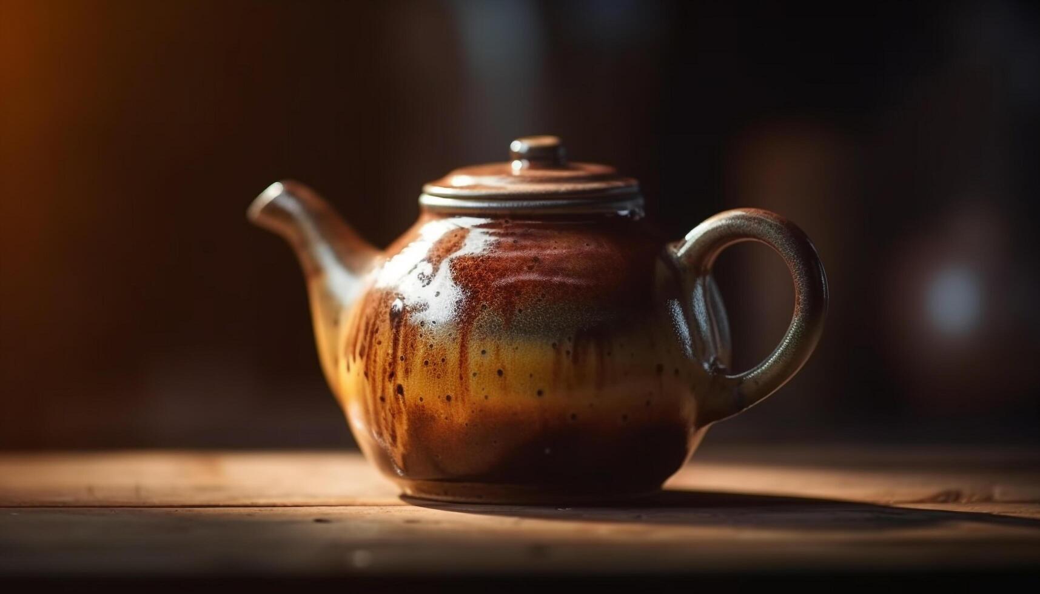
Q1. Is distance camera to the metallic gray band seen at 532,204 smaller than 41 centimetres? (Y/N)
A1. N

Q2. Work out how far the teapot spout seen at 317,257 is from the camera's viewpoint. Report lengths in centimeters. Roughly is fine. Say it as you would aloud.
A2. Ninety-two centimetres

Q3. What is the direct line distance between the teapot lid seen at 533,184 and the spot at 624,356, in centimeters? Roughly is fine. Say it as you would aloud.
A3. Eight centimetres

Q4. How far away does the spot at 620,279 sit from the point where this was shot, in centimeters? Roughly is fine. Say it as you would aloud.
A4. Eighty-four centimetres

Q5. The teapot lid seen at 533,184 is how far from the camera, in centimeters? Roughly is fine. Say it as you would aloud.
A5. Eighty-five centimetres

Q6. Give me the depth of the teapot base seen at 523,493. Report lengths in centimeters. Roughly is fine. Say it as you would aloud.
A6. Eighty-five centimetres

